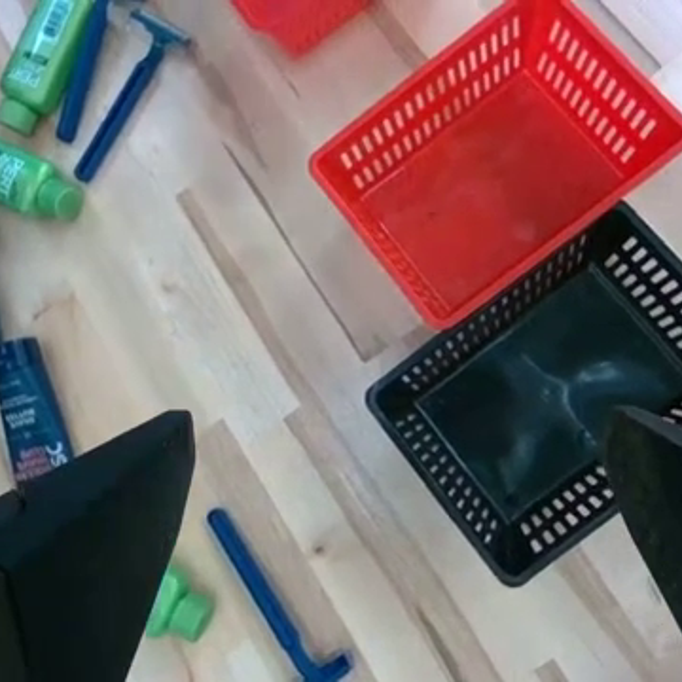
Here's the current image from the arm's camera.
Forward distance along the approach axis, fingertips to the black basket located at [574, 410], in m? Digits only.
0.198
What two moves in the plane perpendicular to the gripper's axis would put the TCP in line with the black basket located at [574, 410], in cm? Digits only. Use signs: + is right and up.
+10.6, -9.5
